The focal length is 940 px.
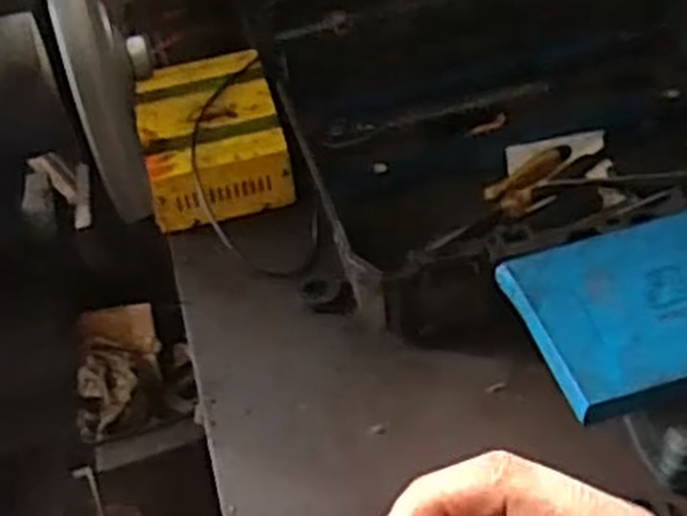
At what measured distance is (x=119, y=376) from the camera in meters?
1.305

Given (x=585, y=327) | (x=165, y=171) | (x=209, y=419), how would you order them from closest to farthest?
(x=585, y=327)
(x=209, y=419)
(x=165, y=171)

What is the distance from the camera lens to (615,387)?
2.182 ft

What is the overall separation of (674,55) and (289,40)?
1.272 ft

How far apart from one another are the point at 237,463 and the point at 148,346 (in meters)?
0.602

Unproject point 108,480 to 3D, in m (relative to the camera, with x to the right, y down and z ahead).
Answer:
(-0.297, 0.281, 1.188)

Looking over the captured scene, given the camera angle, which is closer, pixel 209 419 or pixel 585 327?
pixel 585 327

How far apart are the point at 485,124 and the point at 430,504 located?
714 millimetres

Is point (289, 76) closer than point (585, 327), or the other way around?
point (585, 327)

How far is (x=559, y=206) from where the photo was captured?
0.882 m

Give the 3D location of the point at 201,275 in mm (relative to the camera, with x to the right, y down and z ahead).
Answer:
(-125, 15, 831)

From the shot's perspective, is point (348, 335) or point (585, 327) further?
point (348, 335)

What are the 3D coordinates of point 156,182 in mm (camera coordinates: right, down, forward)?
(-177, -72, 895)

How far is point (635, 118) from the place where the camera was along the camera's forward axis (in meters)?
0.954

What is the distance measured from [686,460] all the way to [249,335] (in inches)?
13.91

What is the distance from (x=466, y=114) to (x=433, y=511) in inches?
28.12

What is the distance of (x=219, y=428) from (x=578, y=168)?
42.6 centimetres

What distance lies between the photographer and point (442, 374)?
796 millimetres

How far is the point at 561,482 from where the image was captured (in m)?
0.275

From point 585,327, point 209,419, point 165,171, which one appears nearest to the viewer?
point 585,327

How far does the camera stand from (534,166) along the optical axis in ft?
3.009

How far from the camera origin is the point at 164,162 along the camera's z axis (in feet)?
2.983

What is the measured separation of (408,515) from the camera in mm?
279
